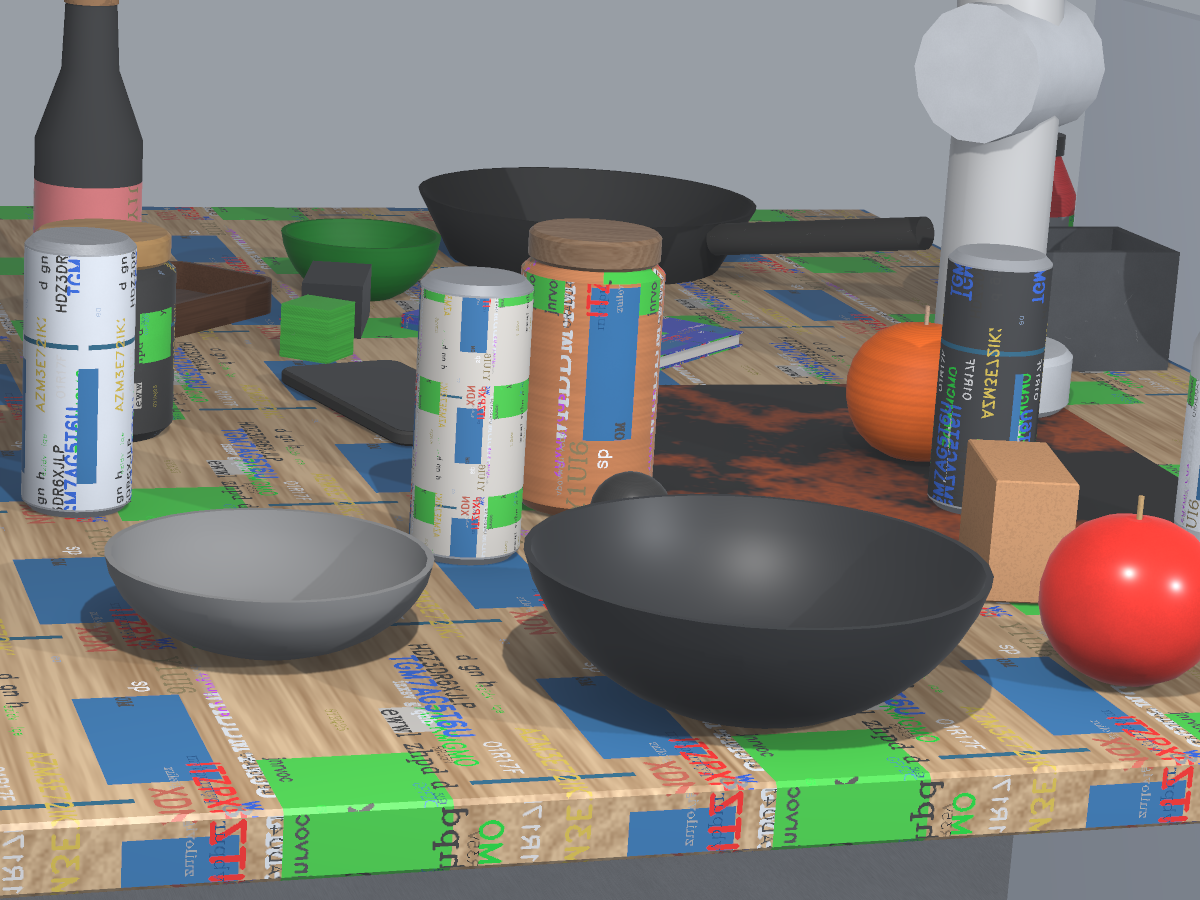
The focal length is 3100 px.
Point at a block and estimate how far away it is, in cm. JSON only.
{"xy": [317, 329], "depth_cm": 183.7}
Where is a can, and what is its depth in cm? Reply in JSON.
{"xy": [471, 413], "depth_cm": 143.3}
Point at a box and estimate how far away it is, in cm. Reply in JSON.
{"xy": [1016, 512], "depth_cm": 143.3}
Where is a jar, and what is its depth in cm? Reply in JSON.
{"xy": [591, 357], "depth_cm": 151.4}
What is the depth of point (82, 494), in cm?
148.7
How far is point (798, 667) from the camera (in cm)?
120.3
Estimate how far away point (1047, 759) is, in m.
1.243
